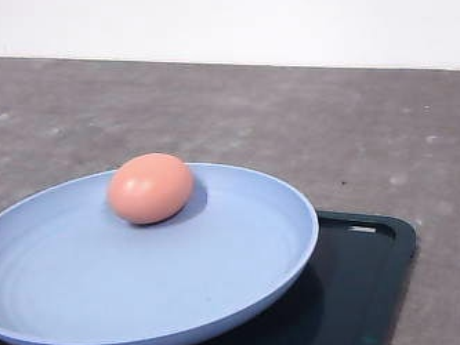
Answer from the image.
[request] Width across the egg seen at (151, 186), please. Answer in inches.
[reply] 2.1 inches
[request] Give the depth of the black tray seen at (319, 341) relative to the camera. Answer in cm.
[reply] 31.2 centimetres
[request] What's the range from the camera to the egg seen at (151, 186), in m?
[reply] 0.392 metres
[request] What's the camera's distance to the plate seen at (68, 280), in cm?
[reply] 35.8 centimetres
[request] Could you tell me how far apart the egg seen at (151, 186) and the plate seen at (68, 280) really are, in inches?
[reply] 3.0 inches
